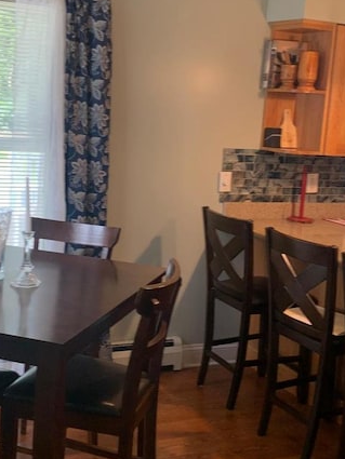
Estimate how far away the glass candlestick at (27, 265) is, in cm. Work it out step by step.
Endpoints: (31, 231), (18, 288)
Physical size ≈ 21.0 cm
Size in the image = √((31 - 18)² + (288 - 231)²) = 58 px
Focal length ≈ 610 px
Distance from the camera = focal length · physical size / size in the image = 610 · 21.0 / 58 = 220.9 cm
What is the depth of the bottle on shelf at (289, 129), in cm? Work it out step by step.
Endpoints: (289, 108), (288, 150)
Physical size ≈ 24.8 cm
Size in the image = √((289 - 288)² + (150 - 108)²) = 42 px
Distance from the camera = focal length · physical size / size in the image = 610 · 24.8 / 42 = 360.2 cm
